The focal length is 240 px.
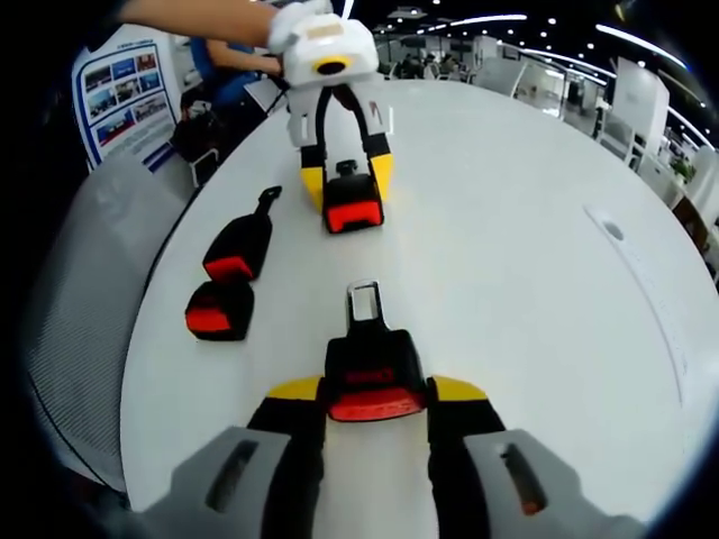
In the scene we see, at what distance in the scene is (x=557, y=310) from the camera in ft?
0.449

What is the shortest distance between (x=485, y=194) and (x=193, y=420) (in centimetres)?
34.3

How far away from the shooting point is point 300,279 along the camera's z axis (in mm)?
182

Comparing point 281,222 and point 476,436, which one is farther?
point 281,222

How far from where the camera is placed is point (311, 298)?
17.0 centimetres

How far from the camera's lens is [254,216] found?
0.685 ft

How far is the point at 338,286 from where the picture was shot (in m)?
0.174

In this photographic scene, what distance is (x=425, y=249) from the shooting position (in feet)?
0.616

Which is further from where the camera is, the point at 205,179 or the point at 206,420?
the point at 205,179

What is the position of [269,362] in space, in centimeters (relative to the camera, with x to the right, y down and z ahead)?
(-6.6, 5.8, 14.1)

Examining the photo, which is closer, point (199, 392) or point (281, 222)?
point (199, 392)

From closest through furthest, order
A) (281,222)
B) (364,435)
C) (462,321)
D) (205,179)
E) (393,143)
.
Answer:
(364,435) → (462,321) → (281,222) → (393,143) → (205,179)

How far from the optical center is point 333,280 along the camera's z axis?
0.584ft

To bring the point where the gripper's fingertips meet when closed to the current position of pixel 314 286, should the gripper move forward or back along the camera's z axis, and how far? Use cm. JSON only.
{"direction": "forward", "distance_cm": 5.0}

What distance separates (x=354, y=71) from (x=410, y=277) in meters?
0.182

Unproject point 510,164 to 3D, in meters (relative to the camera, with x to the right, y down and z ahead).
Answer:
(0.212, -0.165, 0.281)

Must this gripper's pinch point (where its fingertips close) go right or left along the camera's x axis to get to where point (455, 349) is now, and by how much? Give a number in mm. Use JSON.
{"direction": "right", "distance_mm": 49}

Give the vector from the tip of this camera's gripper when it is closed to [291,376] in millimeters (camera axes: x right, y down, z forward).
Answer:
(-52, 2, 8)

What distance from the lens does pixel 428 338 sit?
14.1 cm

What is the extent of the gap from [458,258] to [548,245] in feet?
0.332

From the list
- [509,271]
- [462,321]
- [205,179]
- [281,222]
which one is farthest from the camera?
[205,179]

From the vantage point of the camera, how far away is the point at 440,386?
0.302ft

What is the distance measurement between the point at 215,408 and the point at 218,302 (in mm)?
76

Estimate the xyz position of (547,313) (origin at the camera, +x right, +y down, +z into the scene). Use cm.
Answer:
(13.2, 2.9, 13.7)

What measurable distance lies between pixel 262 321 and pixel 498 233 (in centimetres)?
21.2

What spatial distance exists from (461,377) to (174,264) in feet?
1.044

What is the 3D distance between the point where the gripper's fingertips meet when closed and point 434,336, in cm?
4.7
